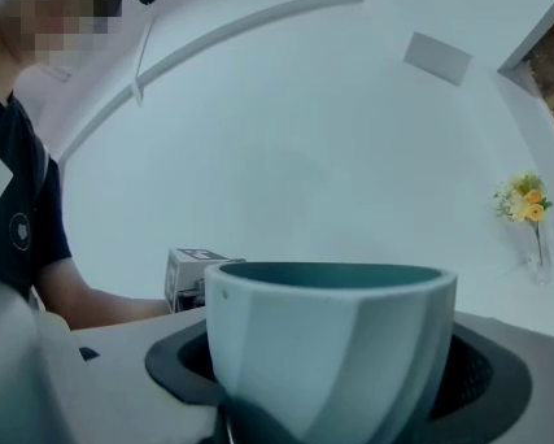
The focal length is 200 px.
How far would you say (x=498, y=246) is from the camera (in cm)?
37.0

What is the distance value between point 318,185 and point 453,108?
1.827 feet

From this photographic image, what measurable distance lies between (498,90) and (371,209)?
0.561 m

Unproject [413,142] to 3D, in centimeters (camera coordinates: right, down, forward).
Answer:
(40.8, -24.6, 47.2)

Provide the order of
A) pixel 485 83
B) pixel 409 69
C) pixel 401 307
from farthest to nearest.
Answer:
1. pixel 409 69
2. pixel 485 83
3. pixel 401 307

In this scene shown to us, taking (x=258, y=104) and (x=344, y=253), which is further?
(x=258, y=104)

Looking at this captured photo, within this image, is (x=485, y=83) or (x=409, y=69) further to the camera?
(x=409, y=69)

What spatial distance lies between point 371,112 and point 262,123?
1.199 ft

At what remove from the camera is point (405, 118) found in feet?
1.573

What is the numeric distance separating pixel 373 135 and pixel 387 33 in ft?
1.668

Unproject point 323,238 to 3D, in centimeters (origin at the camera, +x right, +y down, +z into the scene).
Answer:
(13.1, 4.8, 55.0)

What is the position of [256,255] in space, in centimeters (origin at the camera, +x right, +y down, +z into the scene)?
(-6.4, 10.0, 61.2)

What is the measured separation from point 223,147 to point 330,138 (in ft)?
1.201

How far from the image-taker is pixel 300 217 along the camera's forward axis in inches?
22.56

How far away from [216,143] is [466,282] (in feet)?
3.119

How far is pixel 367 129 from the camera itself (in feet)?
1.699

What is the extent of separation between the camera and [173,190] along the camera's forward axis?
2.398 ft

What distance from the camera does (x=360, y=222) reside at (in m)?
0.519

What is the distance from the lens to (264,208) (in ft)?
2.000

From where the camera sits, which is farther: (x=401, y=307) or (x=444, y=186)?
(x=444, y=186)

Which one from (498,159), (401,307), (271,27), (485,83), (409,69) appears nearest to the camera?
(401,307)

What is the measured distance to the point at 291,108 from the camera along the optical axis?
1.963ft

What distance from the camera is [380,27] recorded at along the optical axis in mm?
499
